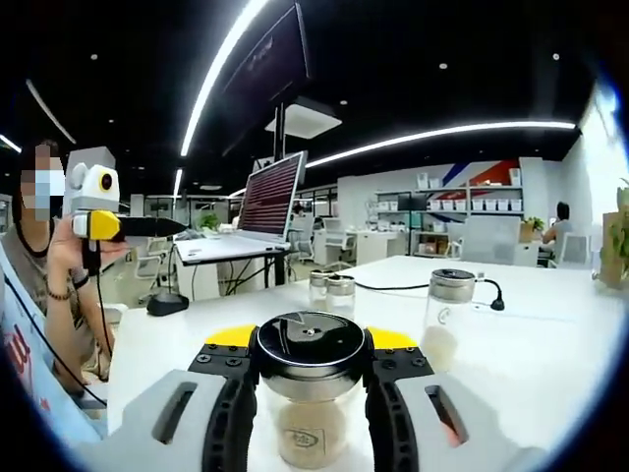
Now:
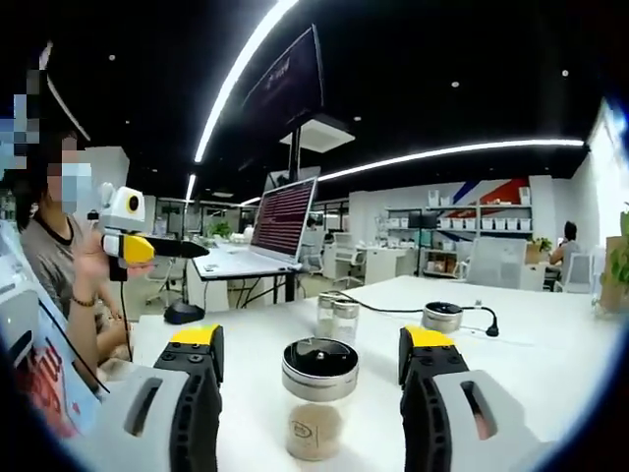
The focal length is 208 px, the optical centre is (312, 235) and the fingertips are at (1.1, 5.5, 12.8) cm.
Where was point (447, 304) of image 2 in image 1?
[456, 270]
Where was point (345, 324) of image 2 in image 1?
[340, 303]
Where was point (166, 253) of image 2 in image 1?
[141, 232]
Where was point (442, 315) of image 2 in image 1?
[453, 280]
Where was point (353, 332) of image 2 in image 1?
[350, 311]
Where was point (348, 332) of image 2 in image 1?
[344, 311]
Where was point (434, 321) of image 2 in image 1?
[445, 287]
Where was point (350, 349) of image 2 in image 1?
[351, 324]
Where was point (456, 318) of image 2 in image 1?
[468, 283]
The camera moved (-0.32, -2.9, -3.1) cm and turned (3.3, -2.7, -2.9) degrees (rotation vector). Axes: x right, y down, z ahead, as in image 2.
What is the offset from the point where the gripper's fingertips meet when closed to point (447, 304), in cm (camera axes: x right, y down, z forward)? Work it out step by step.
Match in image 1: (456, 270)
Lens distortion: too large to triangulate
Depth ≈ 22.1 cm
Right of the camera ≈ 17.9 cm
Down from the camera ≈ 9.1 cm
From the fingertips = (right, down, depth) − fingertips = (17.9, 9.1, 22.1) − (1.1, 5.5, 12.8) = (16.8, 3.6, 9.3) cm
Is that point where the fingertips would close? no
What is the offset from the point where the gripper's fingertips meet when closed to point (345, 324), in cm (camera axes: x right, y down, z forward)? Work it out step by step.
Match in image 1: (340, 303)
Lens distortion: small
With the camera's turn undone = (340, 303) rotated by (-3.3, 2.7, 2.9) degrees = (347, 319)
Disparity in y = 319 − 324 = -5 px, too small to triangulate
Depth ≈ 33.2 cm
Right of the camera ≈ 5.7 cm
Down from the camera ≈ 15.4 cm
From the fingertips = (right, down, depth) − fingertips = (5.7, 15.4, 33.2) − (1.1, 5.5, 12.8) = (4.6, 9.9, 20.4) cm
Is that point where the fingertips would close? no
